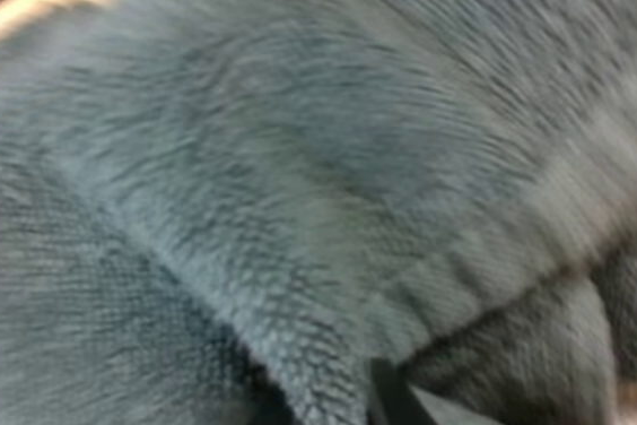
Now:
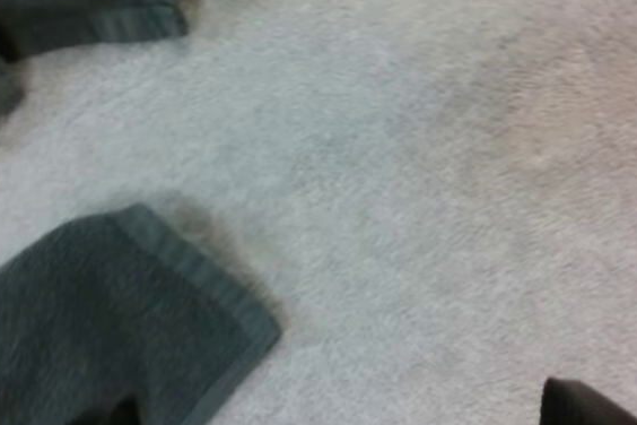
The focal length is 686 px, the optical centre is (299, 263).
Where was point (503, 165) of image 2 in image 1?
out of view
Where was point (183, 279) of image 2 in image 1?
out of view
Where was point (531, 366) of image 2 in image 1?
out of view
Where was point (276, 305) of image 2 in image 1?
out of view
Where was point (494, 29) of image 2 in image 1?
out of view
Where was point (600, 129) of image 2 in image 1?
out of view
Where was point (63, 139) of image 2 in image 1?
out of view
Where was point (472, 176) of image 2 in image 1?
out of view
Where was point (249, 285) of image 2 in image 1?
out of view
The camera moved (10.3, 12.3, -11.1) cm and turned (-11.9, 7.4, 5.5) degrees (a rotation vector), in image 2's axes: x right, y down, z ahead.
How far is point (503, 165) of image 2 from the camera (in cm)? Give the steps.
In image 1: out of view, so can't triangulate
Depth ≈ 24.7 cm
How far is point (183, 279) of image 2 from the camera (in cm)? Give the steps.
In image 1: out of view, so can't triangulate
Depth ≈ 29.2 cm
